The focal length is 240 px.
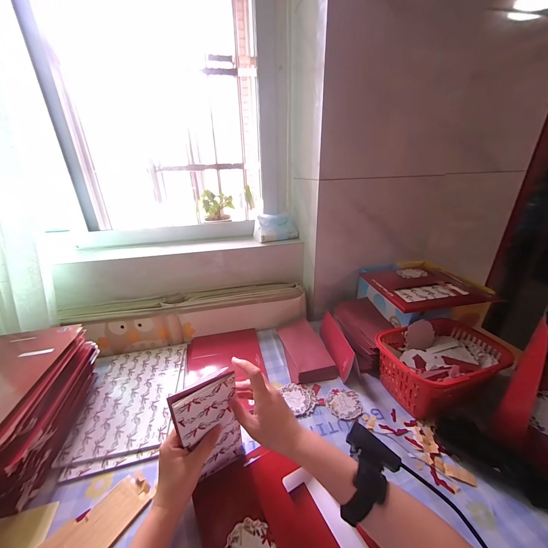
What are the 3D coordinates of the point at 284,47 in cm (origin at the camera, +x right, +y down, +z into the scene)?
(3.0, -61.9, 66.2)

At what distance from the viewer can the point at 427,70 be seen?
25.14 inches

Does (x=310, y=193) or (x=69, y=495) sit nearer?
(x=69, y=495)

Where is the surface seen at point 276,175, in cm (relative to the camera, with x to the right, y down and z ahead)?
(0.8, -32.5, 80.1)

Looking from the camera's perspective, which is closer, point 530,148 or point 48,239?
point 48,239

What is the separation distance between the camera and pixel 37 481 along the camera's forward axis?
1.180 ft

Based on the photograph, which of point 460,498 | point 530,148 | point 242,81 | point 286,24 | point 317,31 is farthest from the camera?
point 242,81

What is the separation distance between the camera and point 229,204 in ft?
3.095

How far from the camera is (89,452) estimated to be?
0.400 meters

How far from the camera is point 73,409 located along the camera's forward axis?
44.8 cm

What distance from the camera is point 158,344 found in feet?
2.177

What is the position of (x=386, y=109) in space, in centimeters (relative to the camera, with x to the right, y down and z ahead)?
(33.6, -48.9, 72.3)

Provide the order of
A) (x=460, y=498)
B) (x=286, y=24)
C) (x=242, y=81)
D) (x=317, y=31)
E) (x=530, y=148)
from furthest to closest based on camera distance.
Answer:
(x=242, y=81), (x=530, y=148), (x=286, y=24), (x=317, y=31), (x=460, y=498)

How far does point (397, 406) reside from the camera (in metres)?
0.474

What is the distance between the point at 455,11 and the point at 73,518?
1.174 m

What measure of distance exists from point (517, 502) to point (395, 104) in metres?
0.898

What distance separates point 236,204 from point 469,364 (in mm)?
974

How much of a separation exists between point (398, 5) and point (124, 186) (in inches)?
38.11

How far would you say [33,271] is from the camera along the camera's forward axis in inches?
20.54

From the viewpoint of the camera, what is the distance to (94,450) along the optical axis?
0.403 metres

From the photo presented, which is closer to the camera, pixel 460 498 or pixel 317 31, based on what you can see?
pixel 460 498

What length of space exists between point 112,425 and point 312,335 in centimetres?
46.1

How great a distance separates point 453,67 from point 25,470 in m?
1.172
